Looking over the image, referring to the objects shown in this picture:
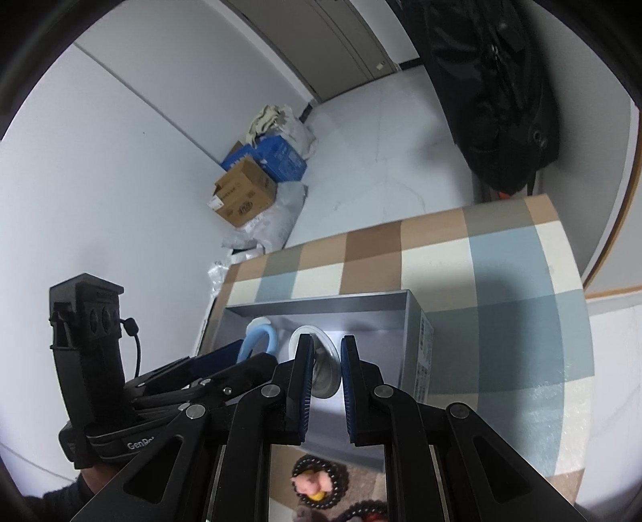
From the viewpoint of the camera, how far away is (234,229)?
3.873ft

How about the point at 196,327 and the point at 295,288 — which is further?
the point at 196,327

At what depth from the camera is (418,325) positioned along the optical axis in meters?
0.132

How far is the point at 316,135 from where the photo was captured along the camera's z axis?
1.571 meters

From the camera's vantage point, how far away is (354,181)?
1.046 m

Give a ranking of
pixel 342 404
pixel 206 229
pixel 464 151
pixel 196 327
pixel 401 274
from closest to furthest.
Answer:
pixel 342 404
pixel 401 274
pixel 464 151
pixel 196 327
pixel 206 229

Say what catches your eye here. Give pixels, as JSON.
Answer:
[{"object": "beaded bracelet", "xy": [318, 481]}, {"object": "white bangle", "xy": [316, 361]}, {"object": "blue bangle", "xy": [262, 339]}]

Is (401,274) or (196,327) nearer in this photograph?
(401,274)

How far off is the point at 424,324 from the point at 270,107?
1.406m

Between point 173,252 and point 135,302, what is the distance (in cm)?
28.6

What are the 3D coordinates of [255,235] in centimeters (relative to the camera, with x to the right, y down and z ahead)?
(-31.8, -18.6, 103.7)

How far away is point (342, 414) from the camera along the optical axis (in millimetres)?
167

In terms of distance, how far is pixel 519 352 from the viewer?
4.76 inches

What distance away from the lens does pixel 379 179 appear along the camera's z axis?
3.155 ft

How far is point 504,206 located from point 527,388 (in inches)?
5.94

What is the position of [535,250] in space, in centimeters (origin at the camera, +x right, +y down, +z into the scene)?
(15.9, -2.1, 14.0)

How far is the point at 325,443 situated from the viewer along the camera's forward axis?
16.1 cm

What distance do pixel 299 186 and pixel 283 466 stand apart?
3.831 ft
